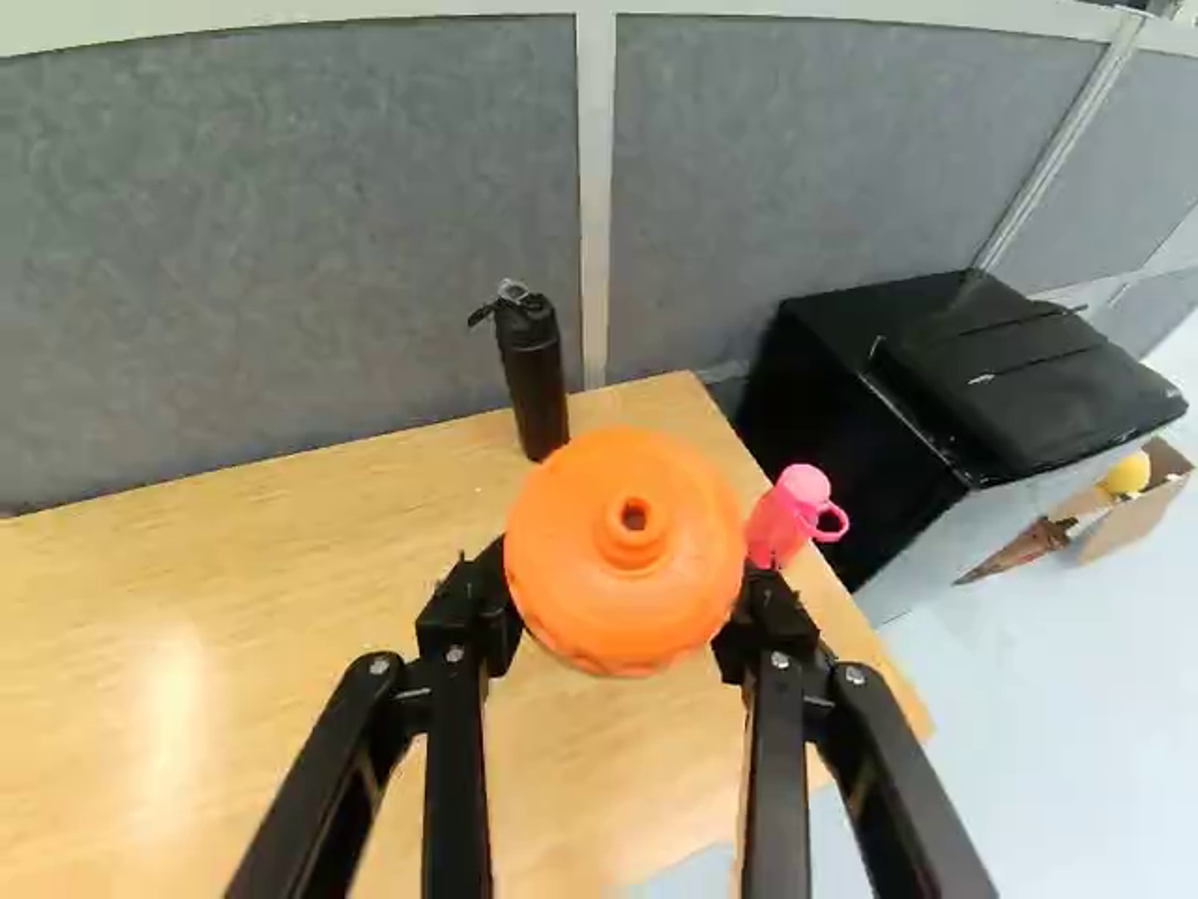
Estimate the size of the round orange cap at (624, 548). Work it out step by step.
Actual span ≈ 6.6 cm
Opposite edges: (515, 603), (733, 494)
Span in the image = √((733 - 515)² + (603 - 494)²) = 244 px
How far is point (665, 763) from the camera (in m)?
0.438
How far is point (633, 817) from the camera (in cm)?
41.2
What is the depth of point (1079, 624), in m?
1.231
